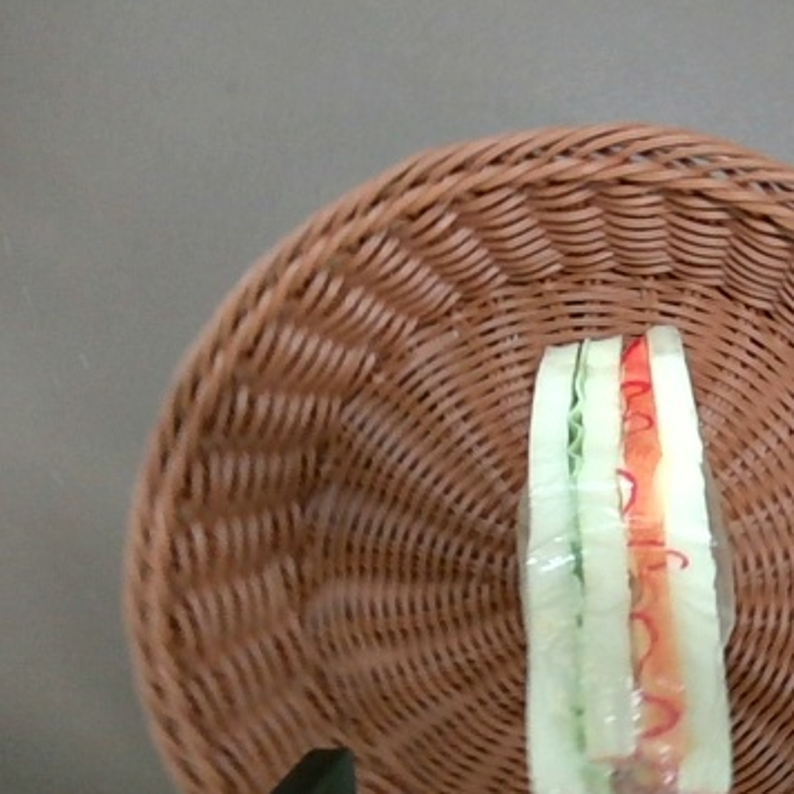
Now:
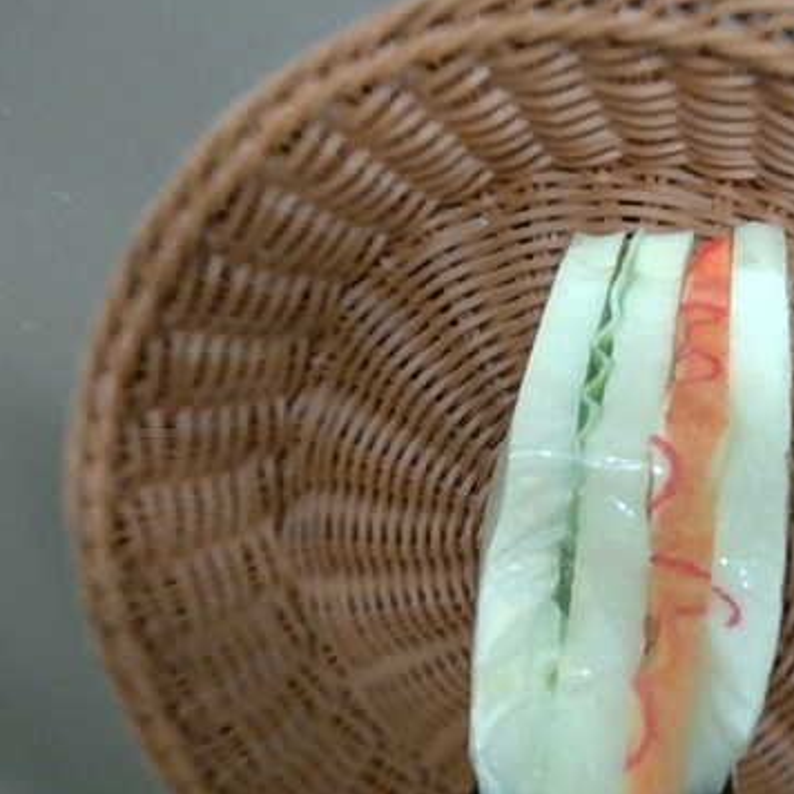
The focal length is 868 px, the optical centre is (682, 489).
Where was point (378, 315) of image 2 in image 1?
[374, 421]
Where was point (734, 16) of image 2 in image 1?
[641, 154]
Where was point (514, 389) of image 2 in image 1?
[501, 462]
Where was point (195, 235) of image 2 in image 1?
[228, 372]
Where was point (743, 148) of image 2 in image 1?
[659, 248]
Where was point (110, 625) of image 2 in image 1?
[171, 717]
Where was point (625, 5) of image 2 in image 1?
[558, 155]
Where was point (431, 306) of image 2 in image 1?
[420, 407]
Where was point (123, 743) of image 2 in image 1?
out of view
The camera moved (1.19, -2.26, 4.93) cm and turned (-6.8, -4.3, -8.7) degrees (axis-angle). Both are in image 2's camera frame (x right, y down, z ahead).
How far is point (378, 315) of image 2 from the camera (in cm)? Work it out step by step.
Match in image 1: (374, 421)
Lens distortion: small
Corrected for the turn = (374, 421) rotated by (6.8, 4.3, 8.7) degrees = (462, 278)
Disparity in x = 462 - 378 = 84 px
Pixels from centre = 462 - 682 = -220 px
Depth = (focal length × move right - pixels from centre × move ahead) / disparity = (868 × 1.19 - (-220) × 4.93) / 84 = (1032.92 - (-1084.6)) / 84 = 2117.52 / 84 = 25.2 cm
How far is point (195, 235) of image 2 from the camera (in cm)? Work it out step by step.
Match in image 1: (228, 372)
Lens distortion: small
Corrected for the turn = (228, 372) rotated by (6.8, 4.3, 8.7) degrees = (327, 209)
Disparity in x = 327 - 195 = 132 px
Pixels from centre = 327 - 682 = -355 px
Depth = (focal length × move right - pixels from centre × move ahead) / disparity = (868 × 1.19 - (-355) × 4.93) / 132 = (1032.92 - (-1750.15)) / 132 = 2783.07 / 132 = 21.1 cm
